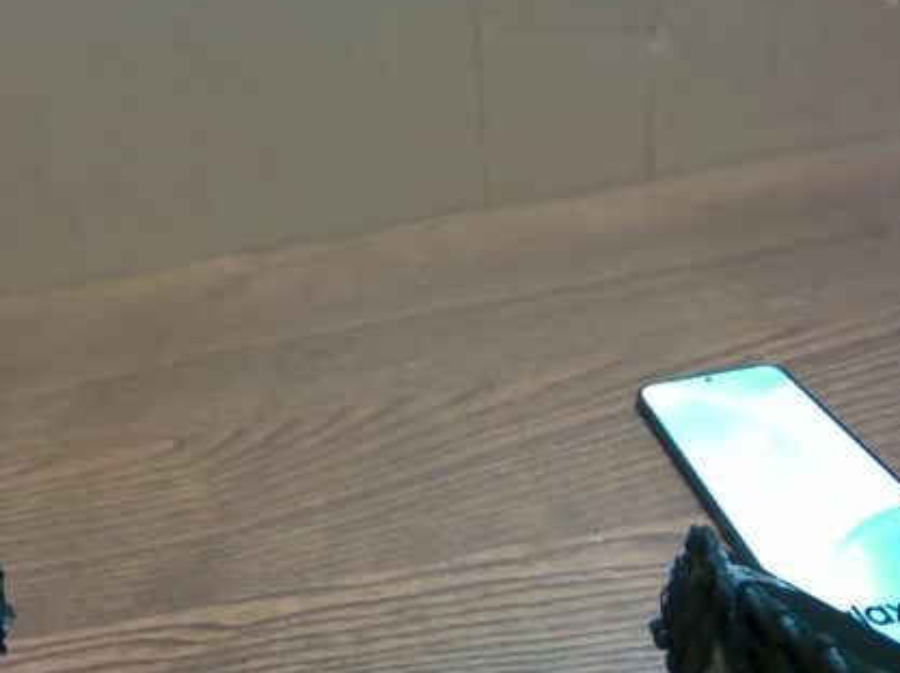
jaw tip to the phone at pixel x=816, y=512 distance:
26.8 centimetres
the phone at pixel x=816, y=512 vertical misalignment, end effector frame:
11.7 centimetres down
